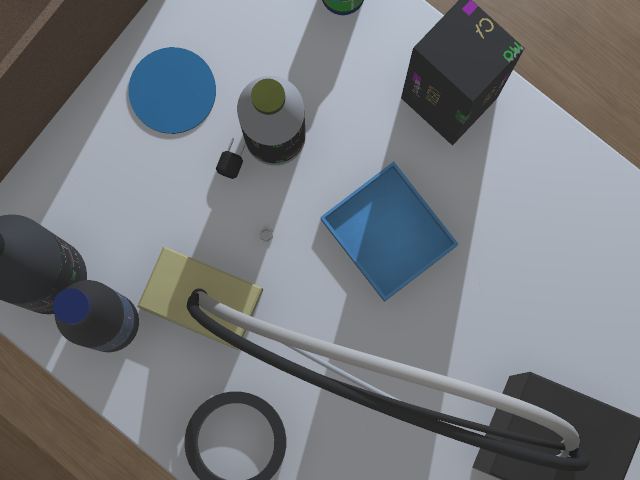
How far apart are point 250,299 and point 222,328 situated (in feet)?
0.48

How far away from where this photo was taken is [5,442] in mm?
2119

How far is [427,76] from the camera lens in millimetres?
1376

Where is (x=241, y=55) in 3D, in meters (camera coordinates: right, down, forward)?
(-0.080, -0.187, 1.549)

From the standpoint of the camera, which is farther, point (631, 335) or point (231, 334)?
point (631, 335)

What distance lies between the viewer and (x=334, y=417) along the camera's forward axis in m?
1.51

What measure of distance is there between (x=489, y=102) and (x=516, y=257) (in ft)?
0.52

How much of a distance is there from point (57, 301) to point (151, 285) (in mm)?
212

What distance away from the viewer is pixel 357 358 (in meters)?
1.25

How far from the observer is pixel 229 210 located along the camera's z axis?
153.1 cm

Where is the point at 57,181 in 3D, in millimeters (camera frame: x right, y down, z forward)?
(-264, -59, 1535)

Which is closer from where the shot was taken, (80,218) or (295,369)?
(295,369)

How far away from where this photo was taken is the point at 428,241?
5.000 ft

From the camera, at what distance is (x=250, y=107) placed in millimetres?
1374

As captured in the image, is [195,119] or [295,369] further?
[195,119]

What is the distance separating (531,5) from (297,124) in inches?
34.73

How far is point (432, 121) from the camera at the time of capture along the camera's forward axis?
1516 millimetres
